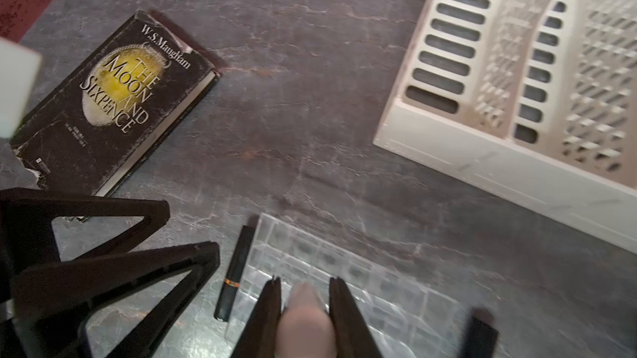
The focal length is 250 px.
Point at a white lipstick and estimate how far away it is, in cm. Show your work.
Position in the image: (307, 320)
Opposite edges: (276, 331), (334, 331)
Apparent span = 334 - 276 = 58 px
Actual span ≈ 1.6 cm
Depth = focal length × actual span / apparent span = 250 × 1.6 / 58 = 6.9 cm
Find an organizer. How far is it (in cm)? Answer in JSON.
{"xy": [394, 280], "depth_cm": 23.7}
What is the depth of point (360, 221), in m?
0.254
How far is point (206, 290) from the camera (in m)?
0.249
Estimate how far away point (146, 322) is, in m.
0.117
